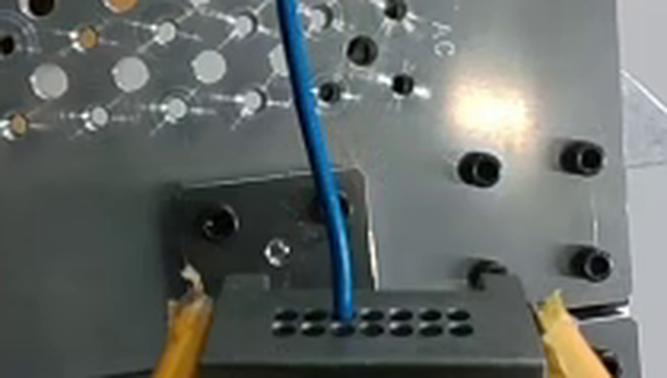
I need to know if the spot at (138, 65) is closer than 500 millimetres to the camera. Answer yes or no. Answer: yes
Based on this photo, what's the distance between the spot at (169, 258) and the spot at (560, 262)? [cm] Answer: 10.8 centimetres or so.
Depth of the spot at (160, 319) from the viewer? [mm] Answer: I'd say 253 millimetres.
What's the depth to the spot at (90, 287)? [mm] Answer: Its depth is about 250 millimetres.
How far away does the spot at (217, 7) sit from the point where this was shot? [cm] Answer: That's 24.7 centimetres.
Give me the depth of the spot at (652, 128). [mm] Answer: It's 282 millimetres away.
